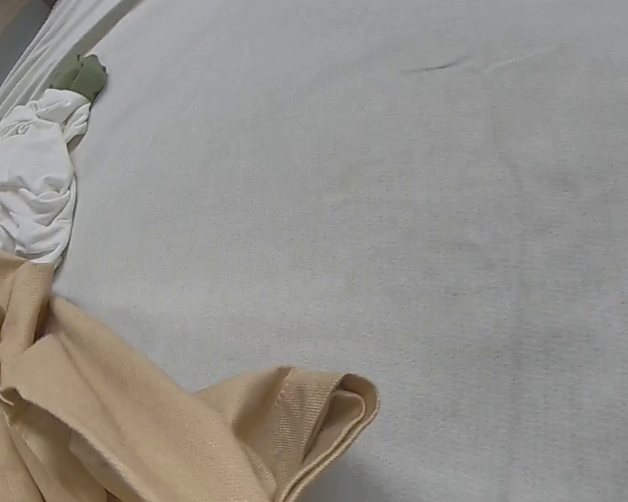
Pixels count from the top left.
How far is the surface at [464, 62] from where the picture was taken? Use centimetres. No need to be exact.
The z-distance from the camera to the surface at [464, 62] is 19 centimeters.

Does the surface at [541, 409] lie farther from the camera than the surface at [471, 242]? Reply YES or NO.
NO

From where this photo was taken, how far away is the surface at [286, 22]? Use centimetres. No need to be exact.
The picture puts the surface at [286, 22] at a depth of 27 centimeters.

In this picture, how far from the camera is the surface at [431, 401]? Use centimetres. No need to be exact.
The surface at [431, 401] has a depth from the camera of 13 centimeters.

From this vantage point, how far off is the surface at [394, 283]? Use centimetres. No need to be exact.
The surface at [394, 283] has a depth from the camera of 16 centimeters.

